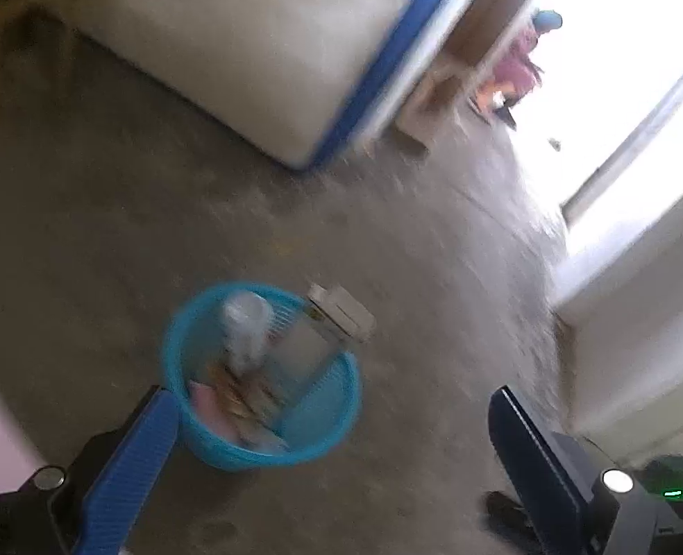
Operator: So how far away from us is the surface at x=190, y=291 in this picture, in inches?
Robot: ~31.6 in
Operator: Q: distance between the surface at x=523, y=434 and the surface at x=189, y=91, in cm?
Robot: ~133.3 cm
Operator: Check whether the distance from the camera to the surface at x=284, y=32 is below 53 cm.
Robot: no
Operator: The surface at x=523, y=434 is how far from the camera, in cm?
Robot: ~9.0 cm
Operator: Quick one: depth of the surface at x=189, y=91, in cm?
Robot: ~116.4 cm
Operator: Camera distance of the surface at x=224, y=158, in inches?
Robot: ~43.5 in
